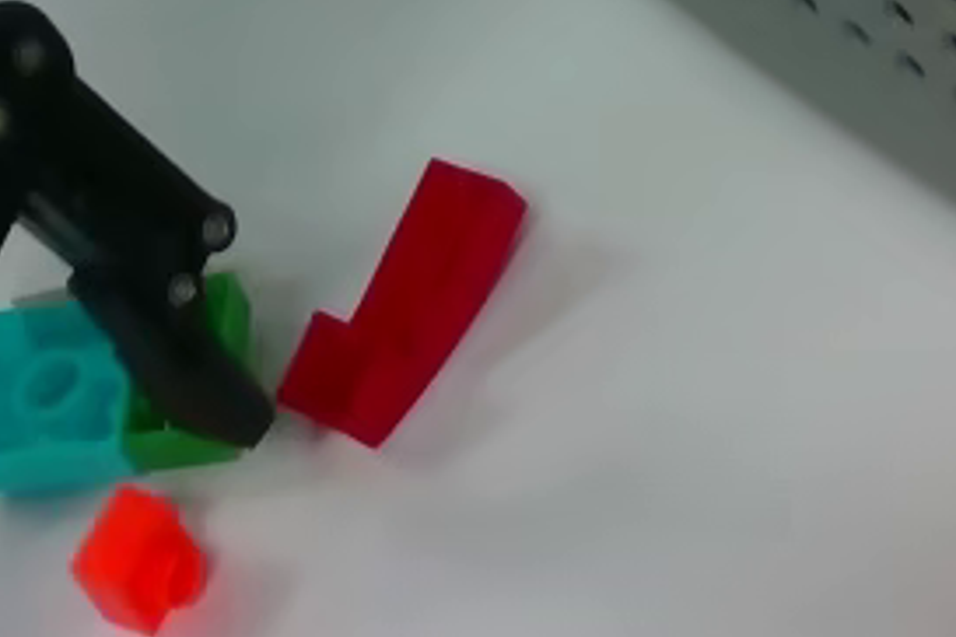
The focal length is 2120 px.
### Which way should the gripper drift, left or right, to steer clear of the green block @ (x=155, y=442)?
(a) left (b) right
(b) right

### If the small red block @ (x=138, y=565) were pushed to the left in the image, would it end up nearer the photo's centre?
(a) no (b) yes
(a) no

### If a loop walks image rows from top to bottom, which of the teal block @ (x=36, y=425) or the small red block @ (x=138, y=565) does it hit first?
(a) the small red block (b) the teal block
(b) the teal block

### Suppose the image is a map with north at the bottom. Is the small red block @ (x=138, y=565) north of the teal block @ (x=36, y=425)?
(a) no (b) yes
(b) yes

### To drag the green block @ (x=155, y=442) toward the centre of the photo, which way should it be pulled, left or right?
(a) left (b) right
(b) right

